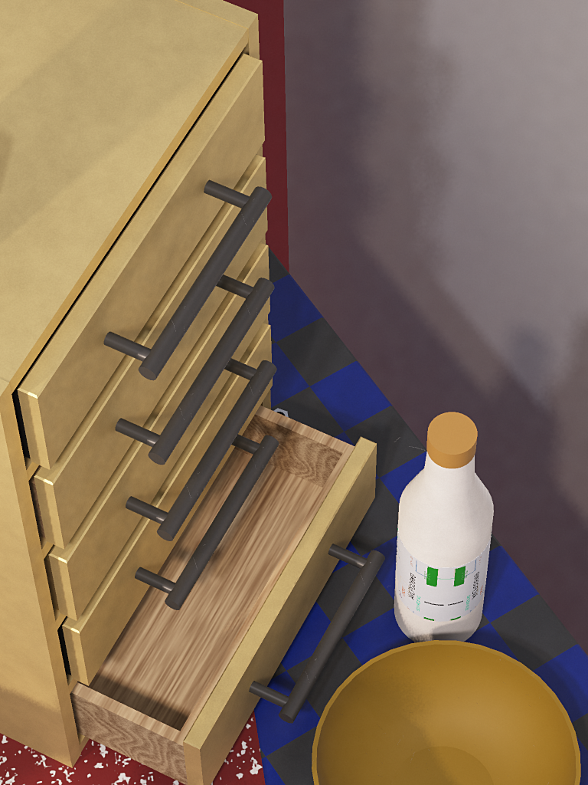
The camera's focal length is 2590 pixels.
Operator: The spot at (581, 499) or the spot at (415, 762): which one is nearer the camera?
Robot: the spot at (415, 762)
Operator: Between the spot at (478, 225) and the spot at (25, 27), which is at greater depth?
Robot: the spot at (478, 225)
Operator: Pick the farther one: the bottle at (443, 538) or the spot at (475, 399).
Robot: the spot at (475, 399)
Operator: What is the distance between the camera and the spot at (240, 451)?
Robot: about 1.81 meters
Operator: Estimate the distance from the camera to the spot at (367, 415).
Robot: about 1.84 meters
Operator: how far is the spot at (367, 415) from the bottle at (443, 538) in real life
Robot: about 0.24 meters
